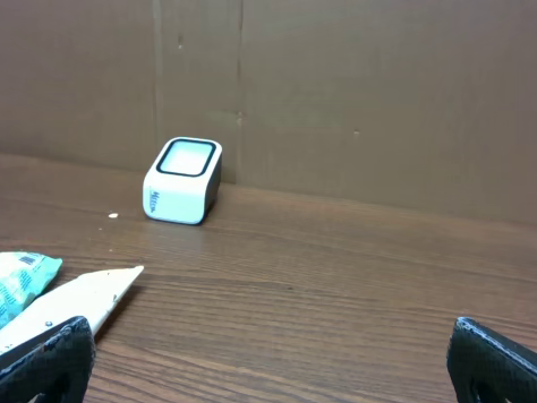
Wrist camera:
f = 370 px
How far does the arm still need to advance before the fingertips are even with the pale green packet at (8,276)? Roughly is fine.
Approximately 20 centimetres.
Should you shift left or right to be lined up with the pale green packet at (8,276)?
I'm going with left.
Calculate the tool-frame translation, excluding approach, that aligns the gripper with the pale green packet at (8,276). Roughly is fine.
Shift 24 centimetres left and 13 centimetres down.
